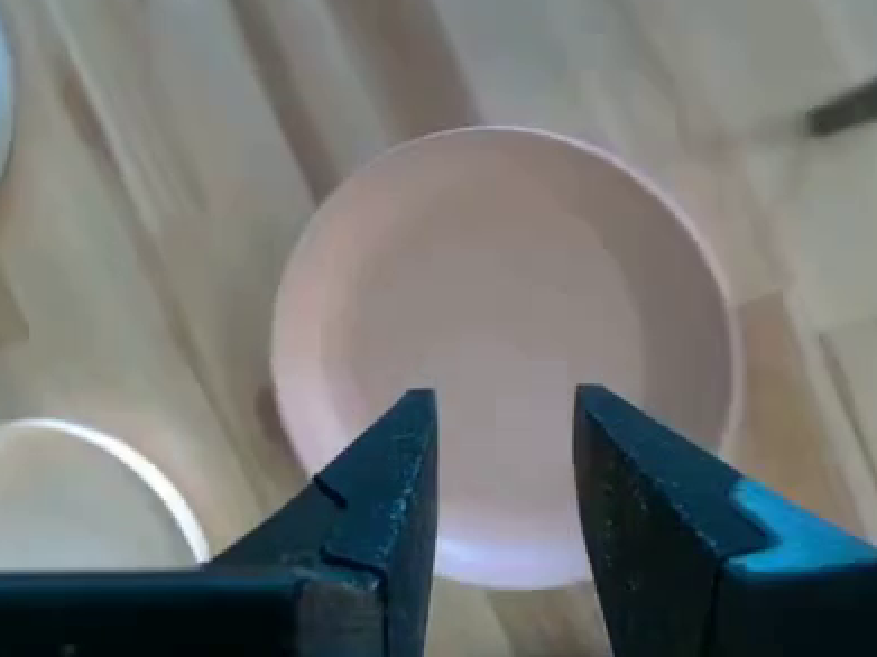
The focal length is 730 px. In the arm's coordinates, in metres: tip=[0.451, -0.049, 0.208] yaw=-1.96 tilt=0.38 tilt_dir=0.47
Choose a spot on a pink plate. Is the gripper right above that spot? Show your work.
Pink plate: at (501, 274)
Going straight down, the gripper lands at: (609, 285)
Error right in the picture ≈ -0.046 m
Error up in the picture ≈ 0.003 m
Picture right, in the arm's axes = (cos(yaw), sin(yaw)) = (cos(-1.96), sin(-1.96)) = (-0.379, -0.925)
Picture up, in the arm's axes = (-sin(yaw), cos(yaw)) = (0.925, -0.379)
Move = error right × picture right + error up × picture up = -0.046 × (-0.379, -0.925) + 0.003 × (0.925, -0.379) = (0.020, 0.041) m
Goal = tip + move = (0.451, -0.049) + (0.020, 0.041) = (0.471, -0.008) m
Distance to move = √(0.020² + 0.041²) = 0.046 m
Lined up (within 0.02 m)? 0.046 ≥ 0.02, so no
